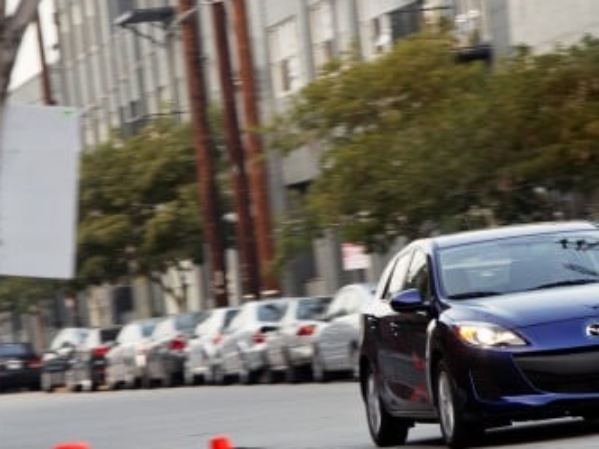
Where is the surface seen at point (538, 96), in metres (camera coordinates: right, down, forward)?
(3.60, -1.93, 34.92)

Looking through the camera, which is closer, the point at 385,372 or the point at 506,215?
the point at 385,372

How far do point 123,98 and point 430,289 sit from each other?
56.1 m

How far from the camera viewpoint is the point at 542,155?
34.2 m

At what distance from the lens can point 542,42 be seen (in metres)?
42.4

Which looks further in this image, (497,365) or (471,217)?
(471,217)

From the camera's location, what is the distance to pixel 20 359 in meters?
58.8

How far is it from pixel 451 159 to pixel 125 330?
16862 mm

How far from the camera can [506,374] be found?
15934 millimetres

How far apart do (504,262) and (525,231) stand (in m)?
0.41

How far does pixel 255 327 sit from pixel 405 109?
4.60 metres

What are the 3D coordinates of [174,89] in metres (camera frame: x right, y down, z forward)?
(-3.58, -3.86, 66.20)

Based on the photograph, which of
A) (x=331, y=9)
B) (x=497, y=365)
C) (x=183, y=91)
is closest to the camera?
(x=497, y=365)

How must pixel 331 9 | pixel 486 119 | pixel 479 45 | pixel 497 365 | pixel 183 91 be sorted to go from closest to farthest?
pixel 497 365
pixel 486 119
pixel 479 45
pixel 331 9
pixel 183 91

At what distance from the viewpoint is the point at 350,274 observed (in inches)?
2101

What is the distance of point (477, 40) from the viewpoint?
45222mm

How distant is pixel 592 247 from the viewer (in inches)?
680

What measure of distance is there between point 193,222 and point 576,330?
140 feet

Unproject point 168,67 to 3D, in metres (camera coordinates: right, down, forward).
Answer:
(-3.75, -4.50, 66.47)

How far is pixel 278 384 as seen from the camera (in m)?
39.2

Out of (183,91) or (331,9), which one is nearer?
(331,9)

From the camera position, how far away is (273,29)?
57.5 m

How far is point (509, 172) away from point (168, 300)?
121 ft
